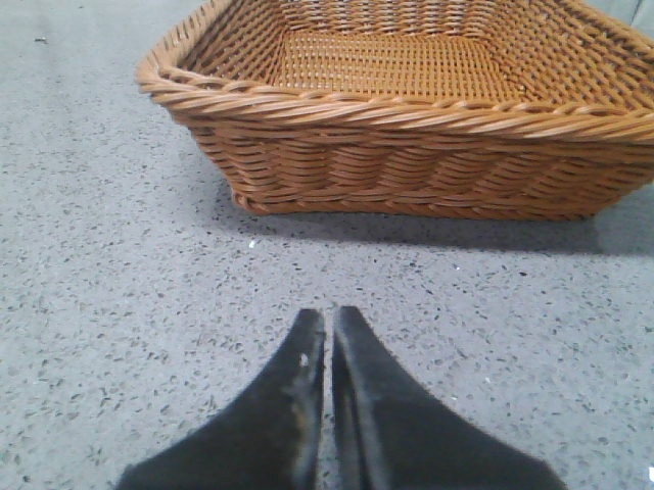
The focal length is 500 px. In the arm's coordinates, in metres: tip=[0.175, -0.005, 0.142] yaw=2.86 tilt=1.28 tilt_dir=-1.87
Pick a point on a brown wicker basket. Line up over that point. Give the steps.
Brown wicker basket: at (409, 134)
Going straight down, the gripper lands at: (312, 462)
Error right in the image ≈ 0.029 m
Error up in the image ≈ 0.094 m
Image right, in the arm's axes = (cos(yaw), sin(yaw)) = (cos(2.86), sin(2.86)) = (-0.961, 0.278)
Image up, in the arm's axes = (-sin(yaw), cos(yaw)) = (-0.278, -0.961)
Move = error right · image right + error up · image up = 0.029 · (-0.961, 0.278) + 0.094 · (-0.278, -0.961) = (-0.054, -0.082) m
Goal = tip + move = (0.175, -0.005) + (-0.054, -0.082) = (0.121, -0.087) m
Distance to move = √((-0.054)² + (-0.082)²) = 0.098 m
Lined up already (within 0.02 m)? 0.098 ≥ 0.02, so no
